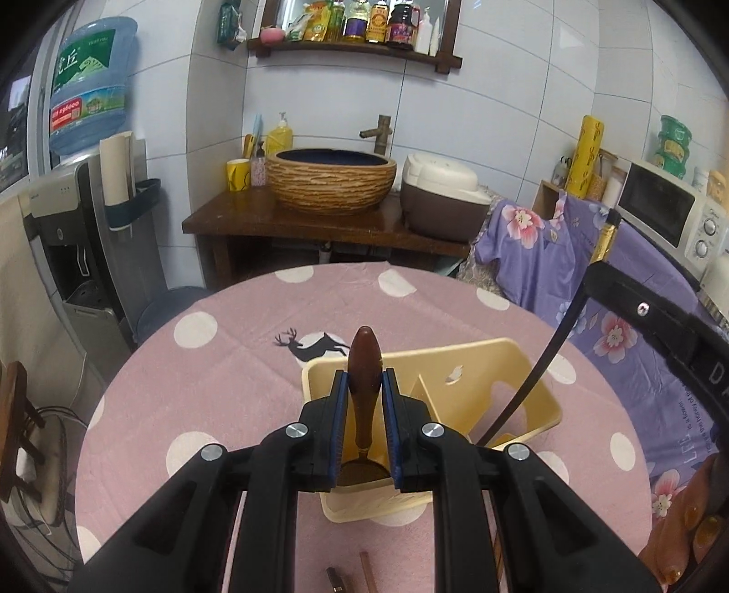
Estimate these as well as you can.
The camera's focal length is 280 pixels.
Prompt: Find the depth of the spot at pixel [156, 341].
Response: 0.307 m from the camera.

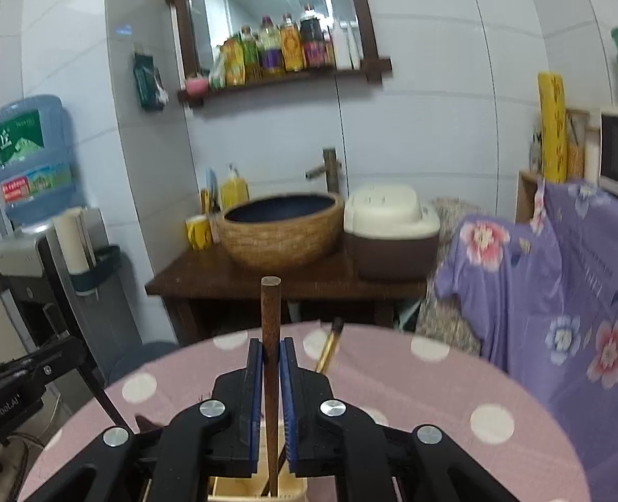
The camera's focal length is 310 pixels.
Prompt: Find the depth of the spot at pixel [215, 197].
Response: 1.150 m from the camera.

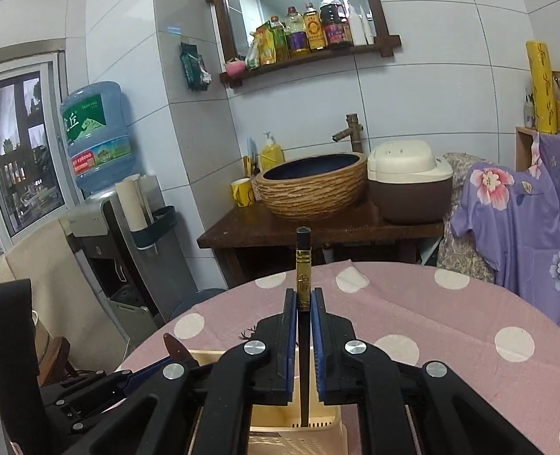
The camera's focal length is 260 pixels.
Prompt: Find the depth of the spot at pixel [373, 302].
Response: 0.411 m from the camera.

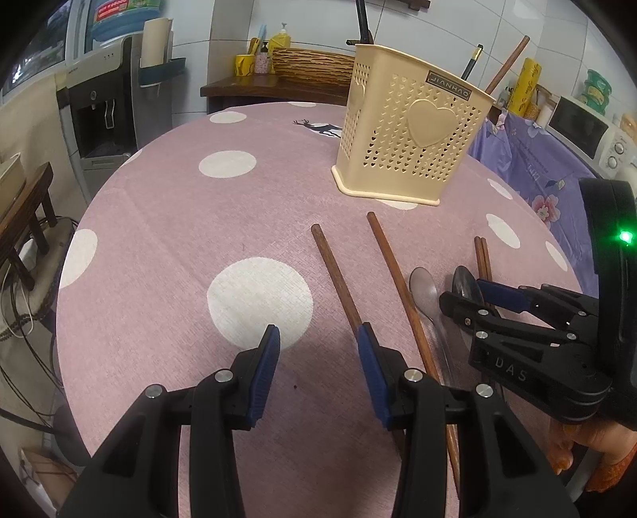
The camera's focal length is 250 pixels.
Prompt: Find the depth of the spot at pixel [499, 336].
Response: 0.094 m from the camera.

